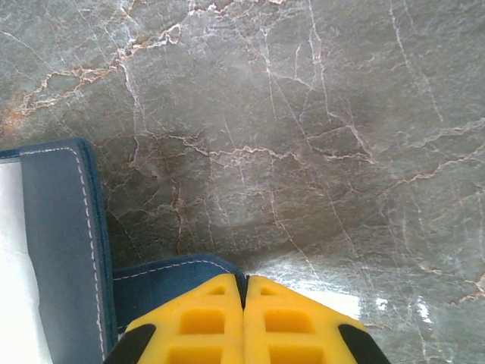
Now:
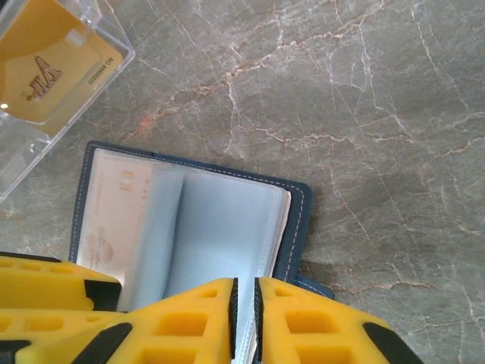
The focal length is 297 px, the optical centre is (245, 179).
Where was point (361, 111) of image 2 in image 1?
[309, 118]
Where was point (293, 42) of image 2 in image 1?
[212, 6]
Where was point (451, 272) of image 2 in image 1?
[406, 313]
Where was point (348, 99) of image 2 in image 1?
[292, 100]
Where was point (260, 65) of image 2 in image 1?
[166, 40]
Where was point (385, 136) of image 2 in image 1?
[339, 154]
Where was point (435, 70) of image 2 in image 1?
[406, 64]
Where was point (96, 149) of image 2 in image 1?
out of view
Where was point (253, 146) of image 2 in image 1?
[168, 160]
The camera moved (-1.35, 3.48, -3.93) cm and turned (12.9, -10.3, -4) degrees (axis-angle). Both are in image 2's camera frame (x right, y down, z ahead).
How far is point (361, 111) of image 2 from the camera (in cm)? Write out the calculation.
Same point in image 1: (309, 118)
Lens distortion: small
Without the rotation = (309, 118) rotated by (-12.9, 10.3, 4) degrees = (368, 191)
Disparity in y = 191 - 111 = 80 px
Pixels from centre = 191 - 179 = 12 px
Depth = (focal length × move down - pixels from centre × move ahead) / disparity = (297 × 3.48 - 12 × (-3.93)) / 80 = (1033.56 - (-47.16)) / 80 = 1080.72 / 80 = 13.5 cm
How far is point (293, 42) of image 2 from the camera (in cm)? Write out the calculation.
Same point in image 1: (212, 6)
Lens distortion: small
Without the rotation = (212, 6) rotated by (-12.9, 10.3, 4) degrees = (275, 87)
Disparity in y = 87 - 42 = 45 px
Pixels from centre = 87 - 179 = -92 px
Depth = (focal length × move down - pixels from centre × move ahead) / disparity = (297 × 3.48 - (-92) × (-3.93)) / 45 = (1033.56 - 361.56) / 45 = 672 / 45 = 14.9 cm
